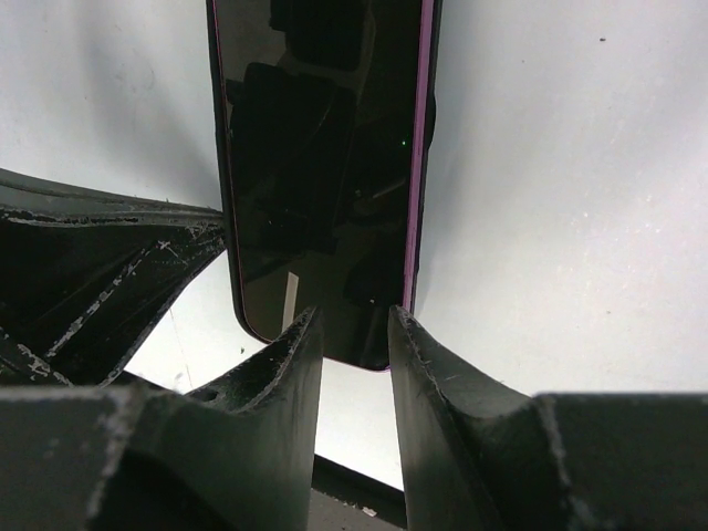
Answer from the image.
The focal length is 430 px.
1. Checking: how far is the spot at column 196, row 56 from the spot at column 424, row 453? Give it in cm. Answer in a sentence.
The distance of the spot at column 196, row 56 from the spot at column 424, row 453 is about 16.0 cm.
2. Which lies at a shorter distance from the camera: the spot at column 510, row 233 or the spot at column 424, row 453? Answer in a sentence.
In the depth comparison of the spot at column 510, row 233 and the spot at column 424, row 453, the closer one is the spot at column 424, row 453.
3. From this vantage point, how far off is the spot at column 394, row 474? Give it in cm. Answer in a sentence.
The camera is separated from the spot at column 394, row 474 by 21.0 cm.
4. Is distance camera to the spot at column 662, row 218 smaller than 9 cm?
no
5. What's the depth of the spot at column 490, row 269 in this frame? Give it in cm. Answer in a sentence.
The distance between the camera and the spot at column 490, row 269 comes out to 15.9 cm.
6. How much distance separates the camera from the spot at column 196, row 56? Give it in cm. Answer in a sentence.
Judging by eye, the spot at column 196, row 56 is 16.4 cm from the camera.
